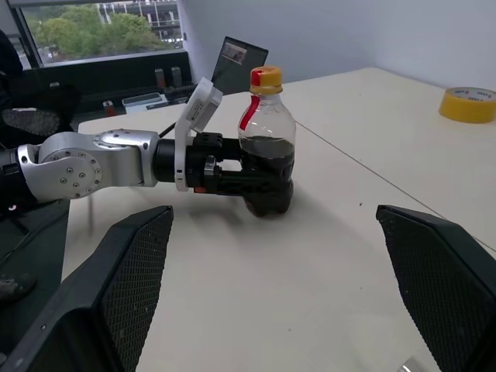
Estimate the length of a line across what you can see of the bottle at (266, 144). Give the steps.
Physical size ~ 15.3 cm
Endpoints: (266, 66), (266, 214)
Apparent size = 214 - 66 = 148 px
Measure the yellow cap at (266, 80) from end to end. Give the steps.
Physical size ~ 2.8 cm
Endpoints: (250, 80), (281, 80)
Apparent size = 281 - 250 = 31 px
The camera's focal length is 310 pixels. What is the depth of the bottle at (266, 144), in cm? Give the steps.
Distance = focal length * physical size / apparent size = 310 * 15.3 / 148 = 32.0 cm
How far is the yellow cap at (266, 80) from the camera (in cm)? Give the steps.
Distance = focal length * physical size / apparent size = 310 * 2.8 / 31 = 28.0 cm
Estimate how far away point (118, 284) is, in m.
0.063
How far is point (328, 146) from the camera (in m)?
0.483
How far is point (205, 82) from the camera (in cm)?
29.7
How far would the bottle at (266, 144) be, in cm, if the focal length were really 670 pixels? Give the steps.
Distance = focal length * physical size / apparent size = 670 * 15.3 / 148 = 69.3 cm
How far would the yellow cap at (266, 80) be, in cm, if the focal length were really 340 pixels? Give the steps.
Distance = focal length * physical size / apparent size = 340 * 2.8 / 31 = 30.7 cm
